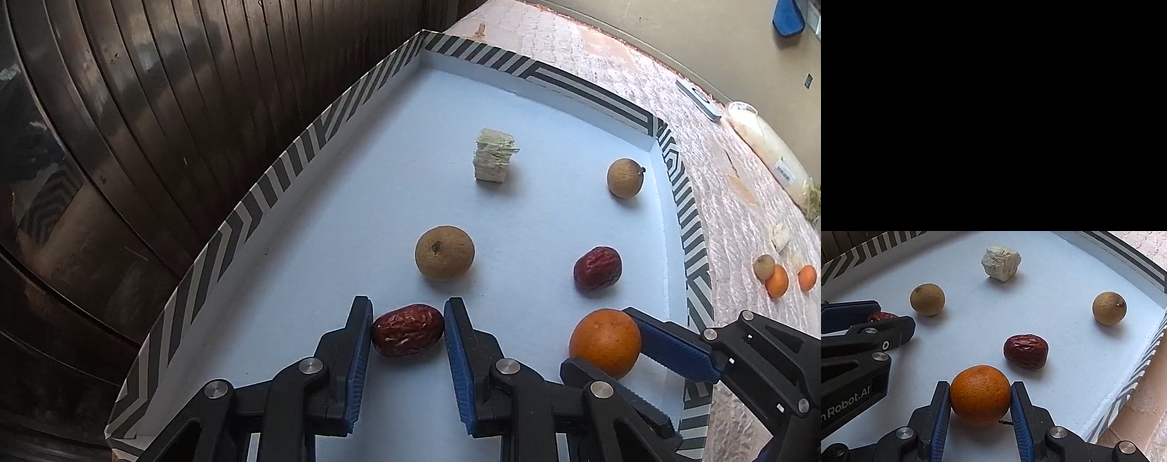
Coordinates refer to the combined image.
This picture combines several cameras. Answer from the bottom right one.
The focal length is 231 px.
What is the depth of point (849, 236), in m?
0.273
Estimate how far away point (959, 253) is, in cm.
21.9
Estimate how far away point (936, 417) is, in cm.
8.5
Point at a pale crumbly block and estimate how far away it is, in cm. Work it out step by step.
Position in the image: (1001, 263)
Endpoints: (992, 278), (1007, 248)
Size in pixels = sqrt((1007 - 992)**2 + (278 - 248)**2) = 34 px
Physical size ~ 2.7 cm
Depth = focal length * physical size / size in pixels = 231 * 2.7 / 34 = 18.3 cm
